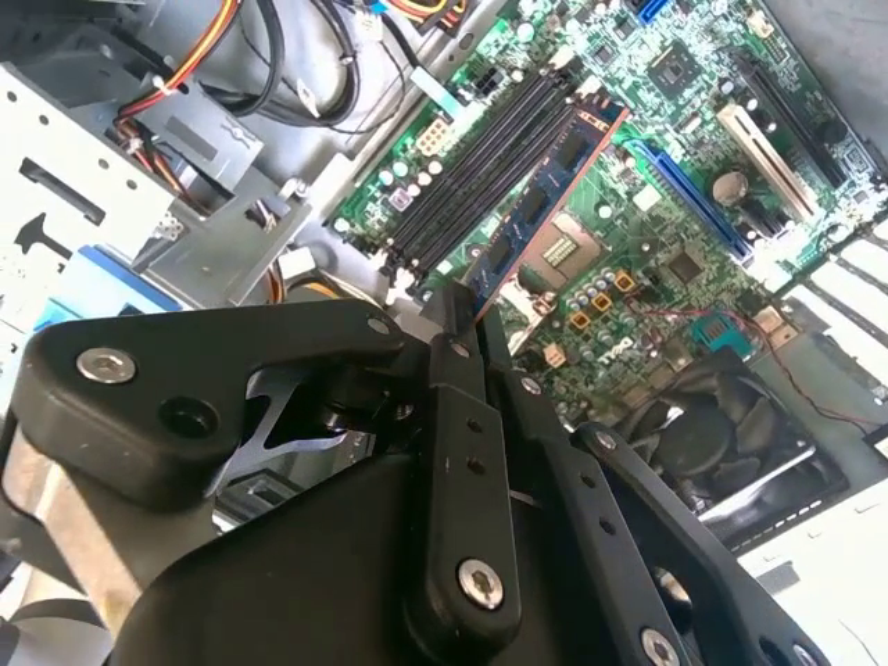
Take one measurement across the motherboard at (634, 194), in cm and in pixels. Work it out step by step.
Actual size ≈ 25.1 cm
Endpoints: (469, 58), (792, 325)
Size in the image = √((792 - 469)² + (325 - 58)²) = 419 px
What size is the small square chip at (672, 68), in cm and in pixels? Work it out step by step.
Actual size ≈ 2.3 cm
Endpoints: (660, 55), (688, 85)
Size in the image = √((688 - 660)² + (85 - 55)²) = 41 px
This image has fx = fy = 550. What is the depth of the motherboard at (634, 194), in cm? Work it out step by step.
Depth = focal length × actual size / size in the image = 550 × 25.1 / 419 = 32.9 cm
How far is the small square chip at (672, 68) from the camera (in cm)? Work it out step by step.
Depth = focal length × actual size / size in the image = 550 × 2.3 / 41 = 30.9 cm
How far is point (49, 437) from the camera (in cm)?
6.6
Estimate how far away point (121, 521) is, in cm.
6.4
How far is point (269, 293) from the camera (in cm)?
32.5
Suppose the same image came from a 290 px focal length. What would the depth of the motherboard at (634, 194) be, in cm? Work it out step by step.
Depth = focal length × actual size / size in the image = 290 × 25.1 / 419 = 17.4 cm
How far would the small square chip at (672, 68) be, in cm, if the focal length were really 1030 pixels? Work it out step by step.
Depth = focal length × actual size / size in the image = 1030 × 2.3 / 41 = 57.8 cm
